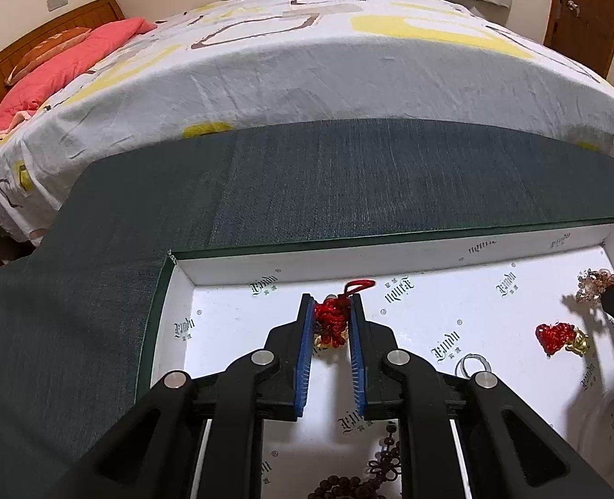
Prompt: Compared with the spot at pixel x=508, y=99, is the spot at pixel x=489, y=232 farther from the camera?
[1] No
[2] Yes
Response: [1] No

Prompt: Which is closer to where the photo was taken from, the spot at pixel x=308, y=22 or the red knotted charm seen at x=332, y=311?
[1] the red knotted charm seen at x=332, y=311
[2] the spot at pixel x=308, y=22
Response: [1] the red knotted charm seen at x=332, y=311

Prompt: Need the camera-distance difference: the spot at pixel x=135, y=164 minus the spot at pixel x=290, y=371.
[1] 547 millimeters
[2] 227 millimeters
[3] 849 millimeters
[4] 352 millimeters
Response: [2] 227 millimeters

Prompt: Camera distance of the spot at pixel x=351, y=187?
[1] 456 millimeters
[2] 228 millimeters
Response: [2] 228 millimeters

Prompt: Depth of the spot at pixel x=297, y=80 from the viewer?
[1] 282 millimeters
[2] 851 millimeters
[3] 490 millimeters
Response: [1] 282 millimeters

